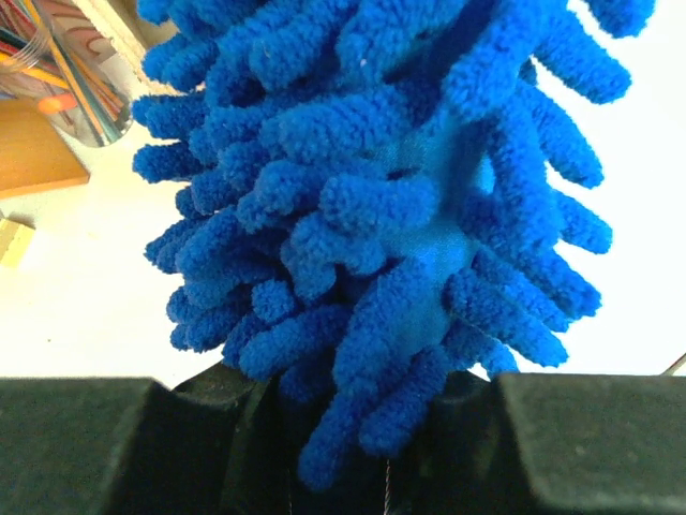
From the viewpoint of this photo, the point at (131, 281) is 469 millimeters away.
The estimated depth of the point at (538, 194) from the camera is 60 millimeters.
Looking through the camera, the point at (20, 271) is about 485 millimeters away.
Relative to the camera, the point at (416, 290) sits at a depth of 70 millimeters.
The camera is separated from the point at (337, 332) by 76 millimeters.
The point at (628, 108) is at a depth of 457 millimeters.
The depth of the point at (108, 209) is 495 millimeters.
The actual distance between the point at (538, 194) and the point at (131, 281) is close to 488 millimeters.
